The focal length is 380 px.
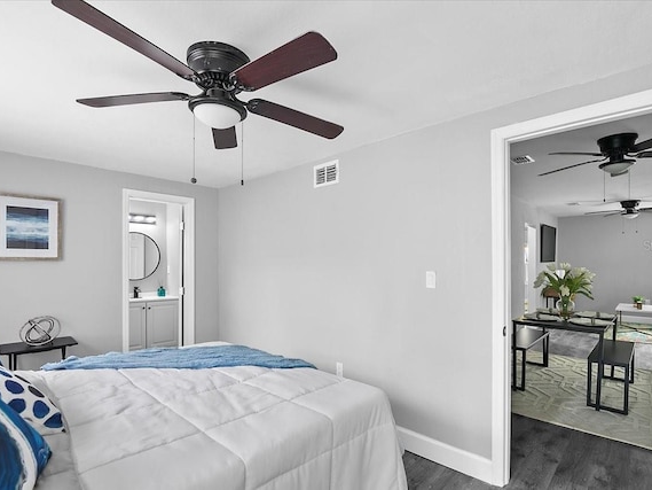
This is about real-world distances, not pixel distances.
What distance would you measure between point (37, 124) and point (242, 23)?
2065 millimetres

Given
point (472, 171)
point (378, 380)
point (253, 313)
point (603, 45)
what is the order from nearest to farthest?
1. point (603, 45)
2. point (472, 171)
3. point (378, 380)
4. point (253, 313)

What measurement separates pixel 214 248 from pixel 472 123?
3498mm

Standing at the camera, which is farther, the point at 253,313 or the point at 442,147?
the point at 253,313

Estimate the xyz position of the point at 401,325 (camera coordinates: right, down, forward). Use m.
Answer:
(0.57, 0.61, 2.89)

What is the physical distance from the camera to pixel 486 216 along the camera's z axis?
2.41 meters

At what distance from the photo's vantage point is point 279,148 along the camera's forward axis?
329 centimetres

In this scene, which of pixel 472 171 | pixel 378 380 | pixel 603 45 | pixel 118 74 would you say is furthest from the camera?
pixel 378 380

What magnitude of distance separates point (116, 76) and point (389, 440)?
2353 millimetres

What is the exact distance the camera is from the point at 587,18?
60.0 inches

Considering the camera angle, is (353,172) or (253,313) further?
(253,313)

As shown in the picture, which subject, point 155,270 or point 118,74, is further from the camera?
point 155,270

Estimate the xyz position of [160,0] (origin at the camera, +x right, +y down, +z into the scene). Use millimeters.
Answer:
(-623, -924, 1465)

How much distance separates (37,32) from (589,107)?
2.67 meters

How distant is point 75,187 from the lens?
12.5ft

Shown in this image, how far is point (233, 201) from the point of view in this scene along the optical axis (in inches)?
185

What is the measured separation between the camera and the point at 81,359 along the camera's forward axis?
2.53 metres

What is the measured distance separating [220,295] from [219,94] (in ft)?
11.6

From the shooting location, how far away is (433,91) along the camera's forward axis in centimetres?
219

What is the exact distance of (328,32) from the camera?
1.65 m

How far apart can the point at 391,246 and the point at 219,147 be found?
4.73 ft

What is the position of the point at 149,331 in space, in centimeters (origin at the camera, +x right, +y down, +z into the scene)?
(-230, 112, 506)

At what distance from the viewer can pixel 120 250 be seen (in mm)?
4094
